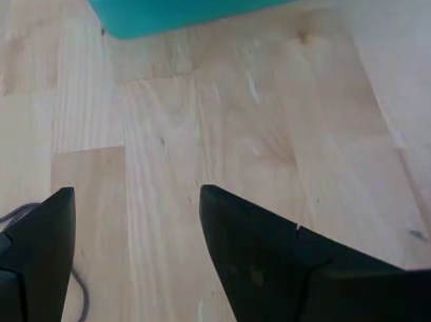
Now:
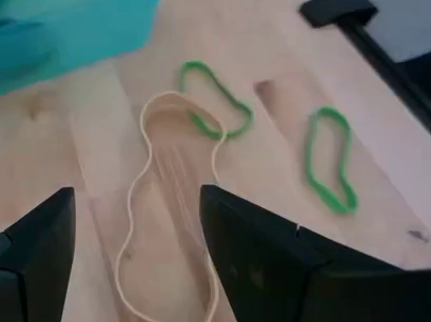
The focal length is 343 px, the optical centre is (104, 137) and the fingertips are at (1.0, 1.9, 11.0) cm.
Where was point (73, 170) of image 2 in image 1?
[369, 111]
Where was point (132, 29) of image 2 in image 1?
out of view
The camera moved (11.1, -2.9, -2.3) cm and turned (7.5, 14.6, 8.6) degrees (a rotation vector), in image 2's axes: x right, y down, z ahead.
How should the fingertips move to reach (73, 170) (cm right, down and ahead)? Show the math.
Same point in image 1: (369, 111)
Lens distortion: small
Without the rotation = (369, 111) rotated by (-7.5, -14.6, -8.6) degrees = (247, 129)
Disparity in x = 247 − 73 = 174 px
Pixels from centre = 247 − 104 = 143 px
Depth = (focal length × move right − pixels from centre × move ahead) / disparity = (343 × 11.1 − 143 × (-2.3)) / 174 = (3807.3 − (-328.9)) / 174 = 4136.2 / 174 = 23.8 cm
Right of the camera = (x − centre x) × depth / focal length = (73 − 104) × 23.8 / 343 = -2.2 cm
Down from the camera = (y − centre y) × depth / focal length = (170 − 137) × 23.8 / 343 = 2.3 cm
From the fingertips = (right, down, depth) − fingertips = (-2.2, 2.3, 23.8) − (1.0, 1.9, 11.0) = (-3.2, 0.4, 12.8) cm
Between the fingers? no
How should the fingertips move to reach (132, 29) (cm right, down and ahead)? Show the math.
Same point in image 1: out of view, so can't triangulate
Estimated depth ≈ 26.0 cm
Right of the camera = (x − centre x) × depth / focal length = (132 − 104) × 26.0 / 343 = 2.1 cm
Down from the camera = (y − centre y) × depth / focal length = (29 − 137) × 26.0 / 343 = -8.2 cm
From the fingertips = (right, down, depth) − fingertips = (2.1, -8.2, 26.0) − (1.0, 1.9, 11.0) = (1.1, -10.1, 15.0) cm
Between the fingers? no
